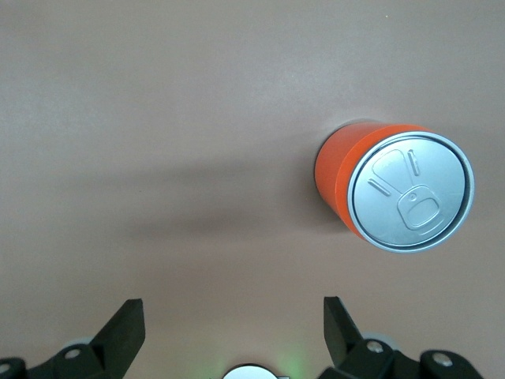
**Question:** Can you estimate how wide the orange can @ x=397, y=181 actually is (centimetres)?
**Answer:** approx. 16.1 cm

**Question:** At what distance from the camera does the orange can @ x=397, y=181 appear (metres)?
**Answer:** approx. 0.395 m

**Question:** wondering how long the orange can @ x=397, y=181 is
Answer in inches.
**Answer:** approx. 9.8 in

